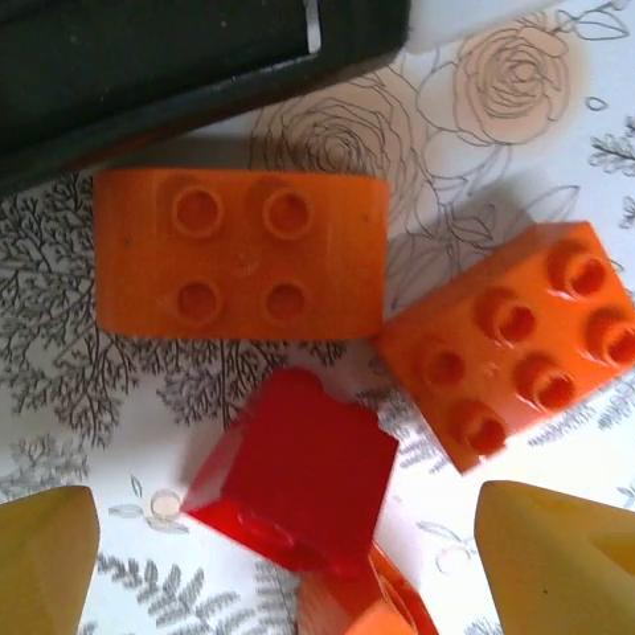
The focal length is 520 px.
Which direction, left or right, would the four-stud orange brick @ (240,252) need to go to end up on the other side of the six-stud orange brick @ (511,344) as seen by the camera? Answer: right
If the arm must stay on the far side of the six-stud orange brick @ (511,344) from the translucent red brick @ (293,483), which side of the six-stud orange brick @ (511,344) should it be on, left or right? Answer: right
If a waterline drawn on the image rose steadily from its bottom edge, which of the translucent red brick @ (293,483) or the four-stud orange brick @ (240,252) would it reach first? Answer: the translucent red brick
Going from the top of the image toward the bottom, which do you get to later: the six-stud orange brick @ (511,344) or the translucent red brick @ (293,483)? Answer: the translucent red brick
